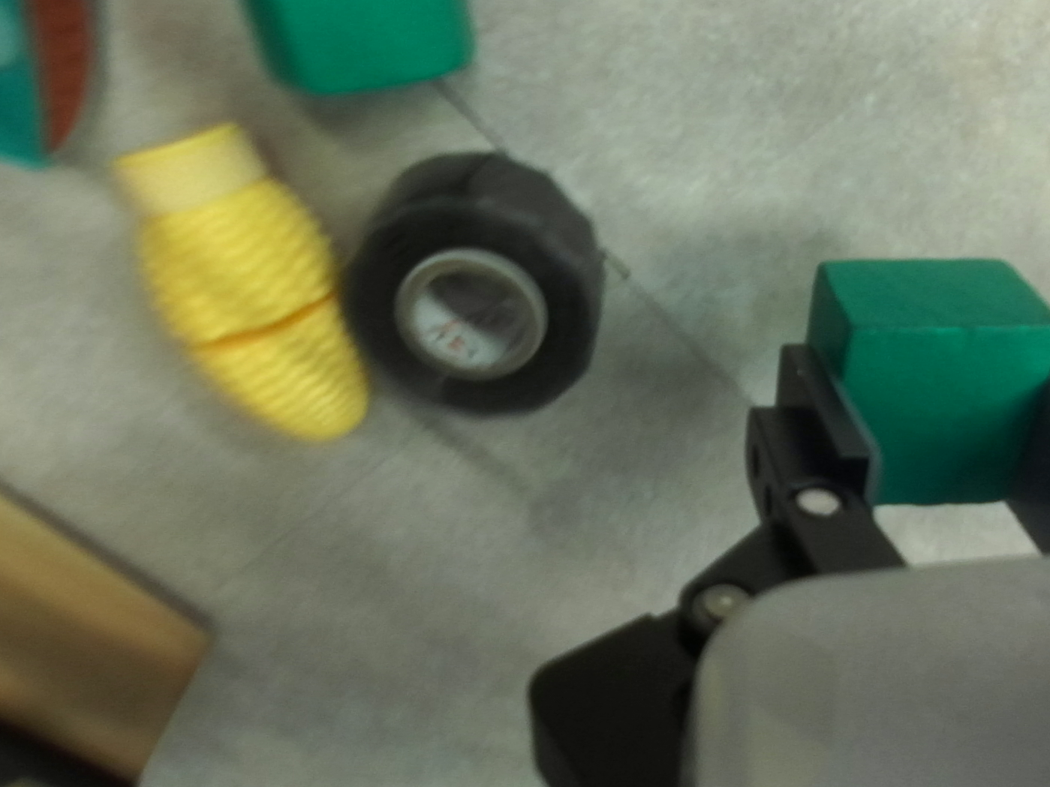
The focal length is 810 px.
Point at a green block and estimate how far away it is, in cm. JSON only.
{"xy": [955, 405], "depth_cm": 14.4}
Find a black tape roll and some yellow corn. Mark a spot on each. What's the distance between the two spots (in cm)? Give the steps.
Black tape roll: pixel (476, 286), depth: about 16.8 cm
Yellow corn: pixel (257, 299), depth: about 16.8 cm
Offset in the image plane: about 4.5 cm
Depth offset = 16.8 - 16.8 = 0.0 cm
Distance = sqrt(offset in the image plane^2 + depth offset^2) = sqrt(4.5^2 + 0.0^2) = 4.5 cm
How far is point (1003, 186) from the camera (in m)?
0.183
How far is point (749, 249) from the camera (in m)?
0.194
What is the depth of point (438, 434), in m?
0.232
